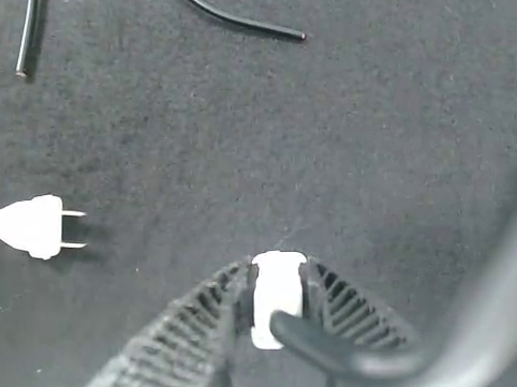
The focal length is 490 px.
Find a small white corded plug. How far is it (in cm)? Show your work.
Pixel: (28, 224)
Edges: (23, 202), (32, 257)
Size in pixels = sqrt((32 - 23)**2 + (257 - 202)**2) = 56 px
Real size ~ 2.2 cm
Distance from the camera = focal length * real size / size in pixels = 490 * 2.2 / 56 = 19.2 cm
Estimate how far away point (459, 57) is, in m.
0.217
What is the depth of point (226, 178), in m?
0.203
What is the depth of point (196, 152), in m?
0.205
